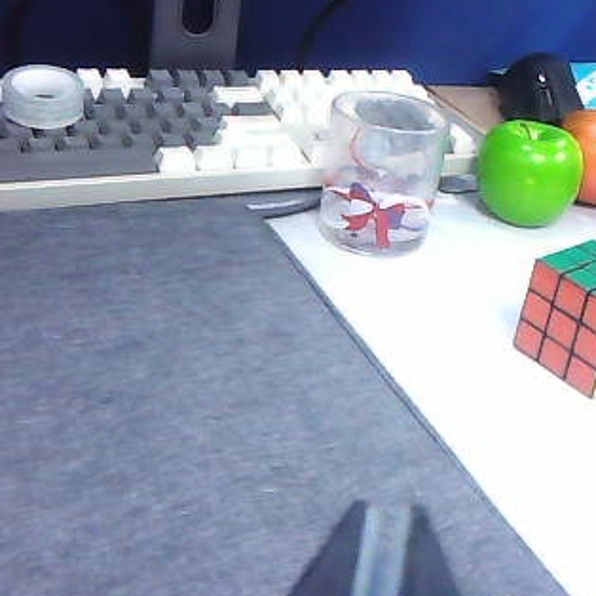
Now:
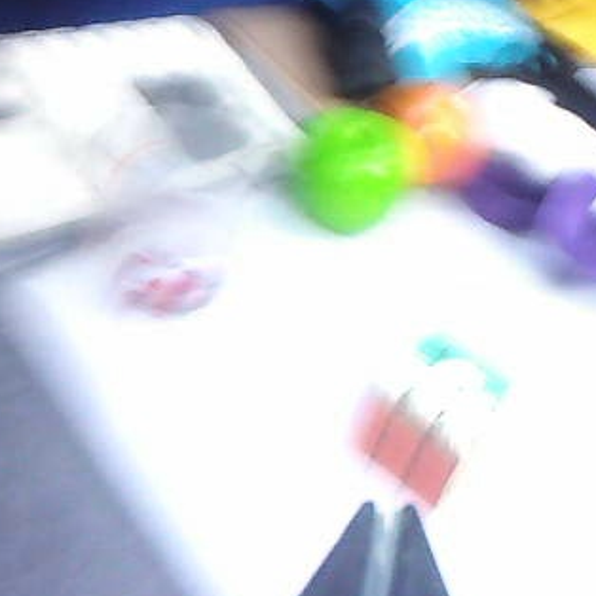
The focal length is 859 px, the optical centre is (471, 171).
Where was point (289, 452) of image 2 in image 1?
[466, 337]
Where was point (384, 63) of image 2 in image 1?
[567, 96]
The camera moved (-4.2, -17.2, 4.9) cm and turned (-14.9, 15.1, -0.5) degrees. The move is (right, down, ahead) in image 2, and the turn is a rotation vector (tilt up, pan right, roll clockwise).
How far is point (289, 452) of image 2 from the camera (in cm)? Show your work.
In image 1: (466, 337)
Lens distortion: small
Without the rotation = (466, 337) rotated by (14.9, -15.1, 0.5) degrees = (234, 111)
Shift in y = 111 − 452 = -341 px
Pixels from centre = 111 − 171 = -60 px
Depth = (focal length × move down − pixels from centre × move ahead) ÷ shift = (859 × (-17.2) − (-60) × 4.9) ÷ (-341) = (-14774.8 − (-294)) ÷ (-341) = -14480.8 ÷ (-341) = 42.5 cm
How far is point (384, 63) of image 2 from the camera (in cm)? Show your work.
In image 1: (567, 96)
Lens distortion: small
Without the rotation = (567, 96) rotated by (14.9, -15.1, 0.5) degrees = (339, -142)
Shift in y = -142 − 63 = -205 px
Pixels from centre = -142 − 171 = -313 px
Depth = (focal length × move down − pixels from centre × move ahead) ÷ shift = (859 × (-17.2) − (-313) × 4.9) ÷ (-205) = (-14774.8 − (-1533.7)) ÷ (-205) = -13241.1 ÷ (-205) = 64.6 cm
